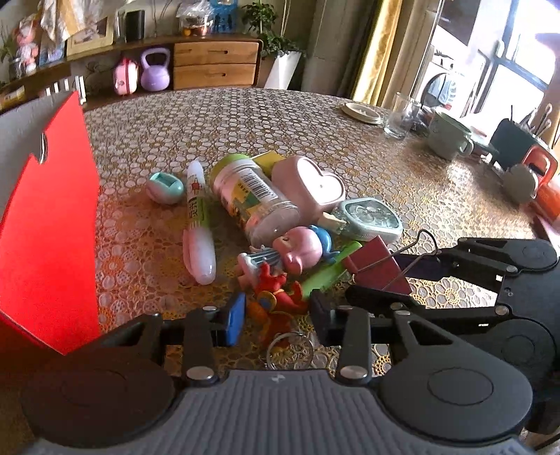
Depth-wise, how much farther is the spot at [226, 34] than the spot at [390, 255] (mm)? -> 1100mm.
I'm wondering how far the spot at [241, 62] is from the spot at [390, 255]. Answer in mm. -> 1541mm.
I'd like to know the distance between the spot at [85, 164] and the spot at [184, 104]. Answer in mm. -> 257mm.
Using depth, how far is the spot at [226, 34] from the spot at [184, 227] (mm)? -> 1645mm.
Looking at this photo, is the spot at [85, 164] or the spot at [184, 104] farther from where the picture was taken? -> The spot at [184, 104].
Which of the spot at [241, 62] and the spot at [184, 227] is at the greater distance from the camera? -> The spot at [241, 62].
